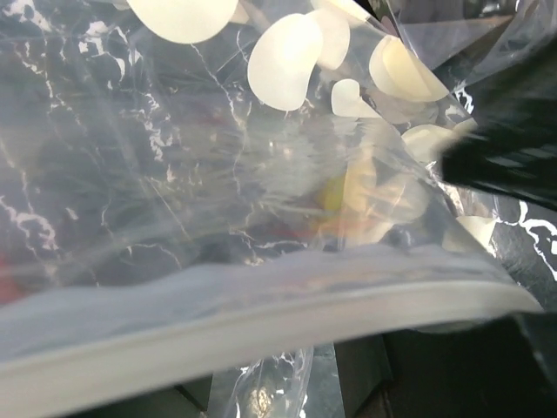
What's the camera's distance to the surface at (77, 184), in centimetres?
19.2
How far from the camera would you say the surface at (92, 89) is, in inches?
8.2
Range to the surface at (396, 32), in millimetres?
173
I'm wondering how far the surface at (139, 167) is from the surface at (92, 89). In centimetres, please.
6.1
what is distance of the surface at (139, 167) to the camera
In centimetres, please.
19.8
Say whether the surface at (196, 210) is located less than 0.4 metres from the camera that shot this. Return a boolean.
True
